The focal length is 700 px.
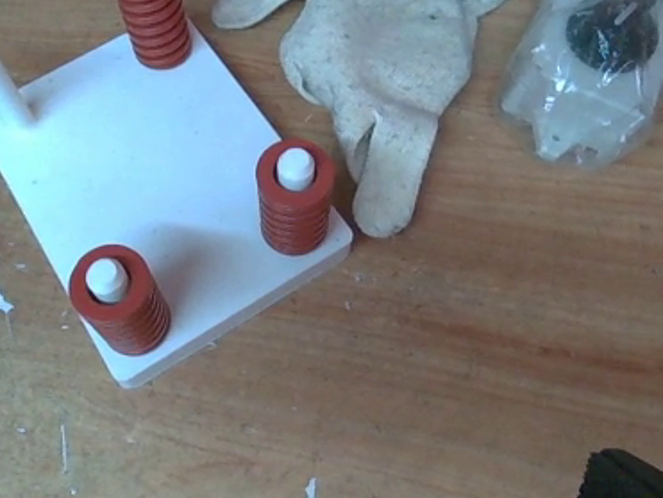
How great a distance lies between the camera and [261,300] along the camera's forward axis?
299mm

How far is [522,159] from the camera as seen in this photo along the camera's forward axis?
13.61 inches

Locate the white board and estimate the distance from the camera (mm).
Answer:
(142, 163), 317 mm

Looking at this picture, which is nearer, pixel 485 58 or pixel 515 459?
pixel 515 459

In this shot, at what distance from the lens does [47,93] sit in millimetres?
329

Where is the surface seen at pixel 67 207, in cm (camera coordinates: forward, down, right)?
(30.6, -1.9, -12.1)

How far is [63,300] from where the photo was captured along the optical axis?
0.30 meters

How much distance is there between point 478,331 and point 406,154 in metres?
0.08

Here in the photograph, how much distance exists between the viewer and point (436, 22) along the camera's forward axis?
1.148 feet

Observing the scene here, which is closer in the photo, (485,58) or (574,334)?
(574,334)

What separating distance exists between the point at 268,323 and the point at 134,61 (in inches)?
5.87

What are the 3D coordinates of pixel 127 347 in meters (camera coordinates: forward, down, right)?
(0.270, 0.039, -0.081)

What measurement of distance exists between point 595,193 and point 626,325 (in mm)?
64

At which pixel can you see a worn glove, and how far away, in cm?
[401,20], 35.0 cm

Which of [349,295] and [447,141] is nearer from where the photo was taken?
[349,295]

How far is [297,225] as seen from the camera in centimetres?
27.3

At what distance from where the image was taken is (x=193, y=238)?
30.4 cm

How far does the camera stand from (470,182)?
13.36 inches

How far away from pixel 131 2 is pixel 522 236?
0.20 m
